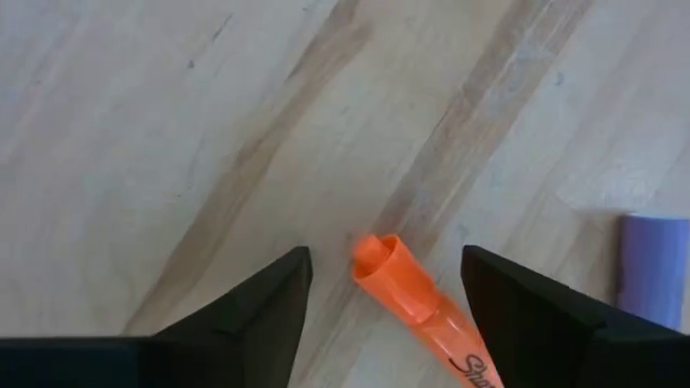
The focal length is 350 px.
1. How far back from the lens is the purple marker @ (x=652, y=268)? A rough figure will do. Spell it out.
twelve centimetres
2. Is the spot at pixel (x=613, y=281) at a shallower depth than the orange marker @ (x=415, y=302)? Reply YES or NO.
NO
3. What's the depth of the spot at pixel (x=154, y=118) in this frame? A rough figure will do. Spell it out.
nine centimetres
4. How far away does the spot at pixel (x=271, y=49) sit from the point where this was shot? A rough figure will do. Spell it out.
nine centimetres
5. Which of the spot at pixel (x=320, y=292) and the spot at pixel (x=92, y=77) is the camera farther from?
the spot at pixel (x=320, y=292)
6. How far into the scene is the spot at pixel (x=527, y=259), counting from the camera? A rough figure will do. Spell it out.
eleven centimetres
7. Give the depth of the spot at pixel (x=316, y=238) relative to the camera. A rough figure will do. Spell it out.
ten centimetres
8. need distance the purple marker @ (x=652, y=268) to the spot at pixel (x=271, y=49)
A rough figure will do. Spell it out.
fourteen centimetres
